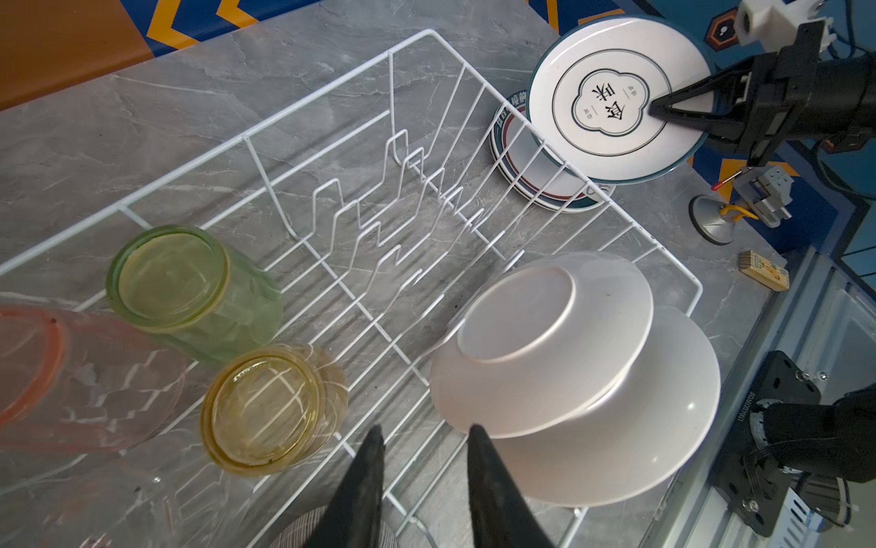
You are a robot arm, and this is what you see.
**Question:** When adding a border on one side to centre the green tumbler at <190, 294>, which side is left without a border, right or left?
**Answer:** Right

**Question:** Starting from the centre of the picture, which direction leads toward the yellow tumbler at <270, 408>, right or left?
**Answer:** Left

